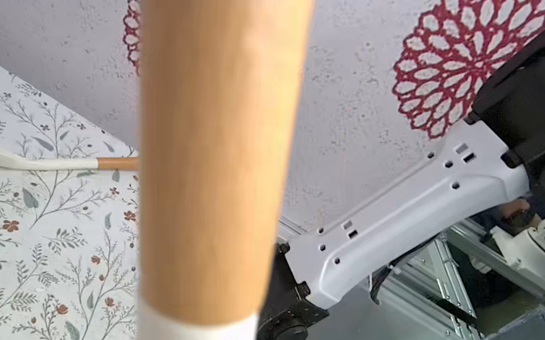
**closest to cam between the surface at column 427, row 317 and the surface at column 331, row 28?**
In this photo, of the surface at column 427, row 317 and the surface at column 331, row 28, the one closer to the camera is the surface at column 331, row 28.

**What is the distance between the camera and the surface at column 467, row 82? Report lengths in mm.**
The distance from the camera to the surface at column 467, row 82 is 660 mm.

**How far away does the surface at column 404, row 244 sit from the point where this was shot? Report lengths in mm.**
Seen from the camera, the surface at column 404, row 244 lies at a depth of 392 mm.

**How far does the surface at column 318, row 146 lie from the point of view of this shot? Report lengths in mm.**
The range from the camera to the surface at column 318, row 146 is 714 mm.

**The surface at column 428, row 49 is how far from the camera? Report lengths in mm.**
From the look of it, the surface at column 428, row 49 is 641 mm from the camera.

**What's the camera depth reading for the surface at column 70, row 191? Report lengths in mm.**
The distance from the camera to the surface at column 70, row 191 comes out to 513 mm.

